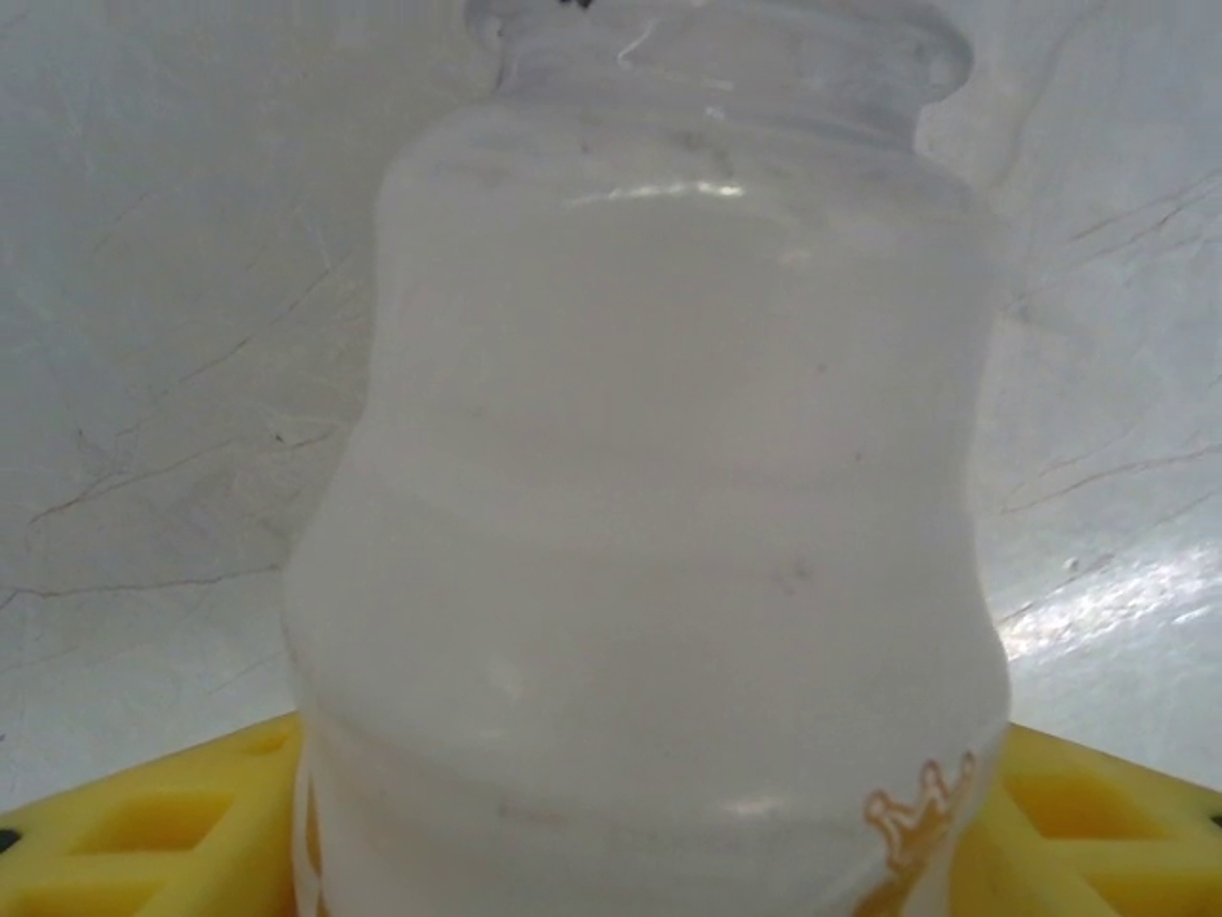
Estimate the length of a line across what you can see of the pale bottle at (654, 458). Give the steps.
Real span: about 11.6 cm
Edges: (342, 458), (967, 458)
Span in pixels = 967 - 342 = 625 px
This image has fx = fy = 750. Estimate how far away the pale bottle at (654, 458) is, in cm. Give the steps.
Depth = focal length * real span / span in pixels = 750 * 11.6 / 625 = 13.9 cm
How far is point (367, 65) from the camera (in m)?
0.14
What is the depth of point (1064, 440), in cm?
13.2
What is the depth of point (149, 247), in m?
0.15
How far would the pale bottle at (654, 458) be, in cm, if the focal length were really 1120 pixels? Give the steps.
Depth = focal length * real span / span in pixels = 1120 * 11.6 / 625 = 20.8 cm
